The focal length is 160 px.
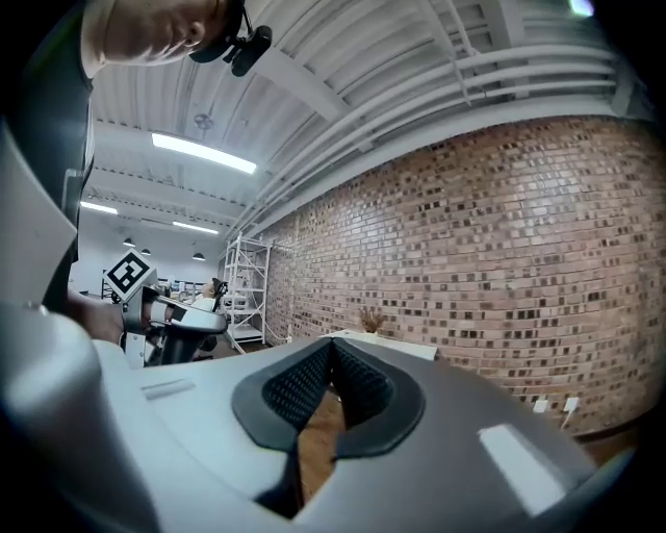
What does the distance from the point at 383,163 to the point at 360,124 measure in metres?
0.45

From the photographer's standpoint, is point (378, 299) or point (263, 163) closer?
point (378, 299)

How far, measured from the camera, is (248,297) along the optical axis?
3.10 meters

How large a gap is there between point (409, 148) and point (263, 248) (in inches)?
110.93

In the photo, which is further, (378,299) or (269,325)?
(269,325)

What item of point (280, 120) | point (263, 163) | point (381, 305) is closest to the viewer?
point (381, 305)

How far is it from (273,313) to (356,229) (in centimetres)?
192.5

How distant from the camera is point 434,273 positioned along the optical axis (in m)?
0.98

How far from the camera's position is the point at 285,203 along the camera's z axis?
2.65 m

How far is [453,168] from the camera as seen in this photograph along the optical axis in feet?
3.05

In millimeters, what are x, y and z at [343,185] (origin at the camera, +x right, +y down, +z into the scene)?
(107, -897, 1717)

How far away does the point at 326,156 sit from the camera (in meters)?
1.50

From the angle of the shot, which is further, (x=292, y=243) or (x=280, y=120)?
(x=292, y=243)

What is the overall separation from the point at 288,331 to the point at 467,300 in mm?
2071

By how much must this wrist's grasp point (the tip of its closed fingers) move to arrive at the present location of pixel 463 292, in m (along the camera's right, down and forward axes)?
(0.829, 0.132, 0.724)

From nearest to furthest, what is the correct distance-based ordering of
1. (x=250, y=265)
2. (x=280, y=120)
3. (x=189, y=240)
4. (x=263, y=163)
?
(x=280, y=120), (x=263, y=163), (x=250, y=265), (x=189, y=240)

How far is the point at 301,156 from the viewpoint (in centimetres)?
151.8

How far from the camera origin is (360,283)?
1.39 metres

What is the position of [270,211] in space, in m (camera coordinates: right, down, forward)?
(-1.382, -1.095, 3.137)

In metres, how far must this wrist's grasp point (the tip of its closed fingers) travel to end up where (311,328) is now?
1.81

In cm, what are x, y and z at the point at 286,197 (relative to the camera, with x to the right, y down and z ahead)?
(-83.9, -115.0, 256.9)

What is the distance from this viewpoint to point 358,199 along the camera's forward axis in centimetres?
153.9

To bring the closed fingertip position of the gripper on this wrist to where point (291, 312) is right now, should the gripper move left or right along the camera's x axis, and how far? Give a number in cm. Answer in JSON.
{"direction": "left", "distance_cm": 57.8}

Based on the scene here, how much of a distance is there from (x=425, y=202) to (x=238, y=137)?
2.31 metres

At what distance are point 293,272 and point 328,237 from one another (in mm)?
753

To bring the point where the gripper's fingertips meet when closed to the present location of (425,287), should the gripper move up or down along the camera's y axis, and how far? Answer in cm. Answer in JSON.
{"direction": "down", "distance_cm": 12.2}

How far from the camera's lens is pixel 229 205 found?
123.31 inches
